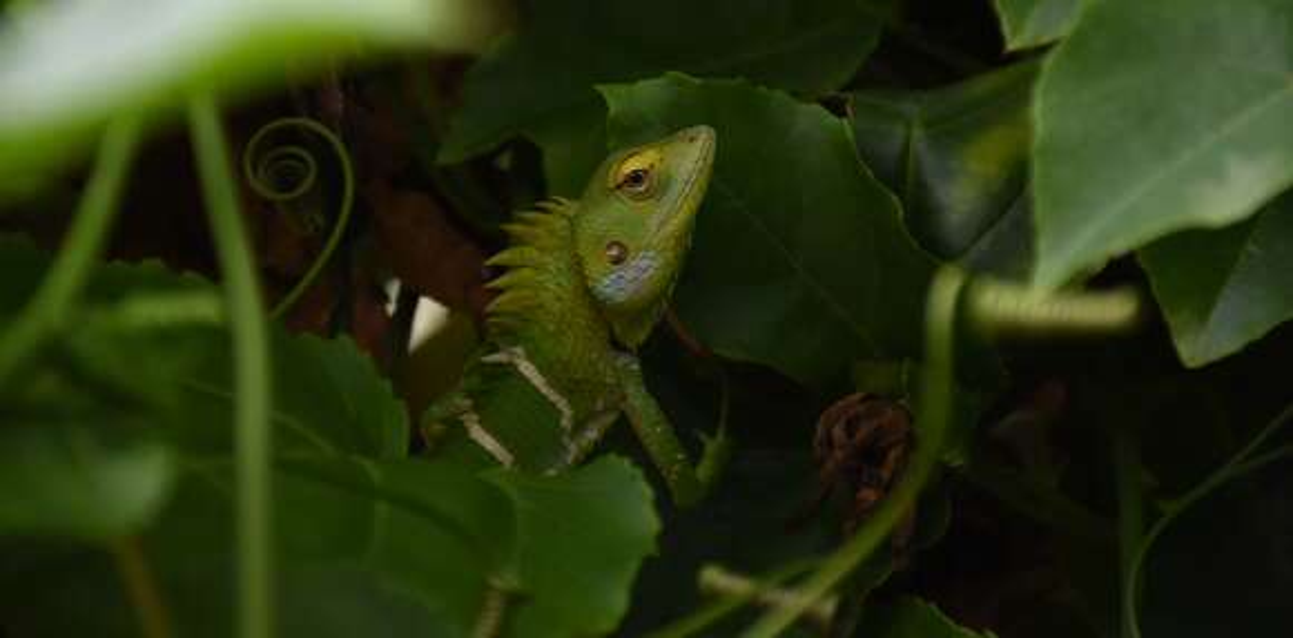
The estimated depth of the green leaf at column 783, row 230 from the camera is 0.50 metres.
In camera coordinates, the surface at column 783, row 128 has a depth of 0.49 metres.
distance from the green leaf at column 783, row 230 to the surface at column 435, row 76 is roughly 0.11 metres
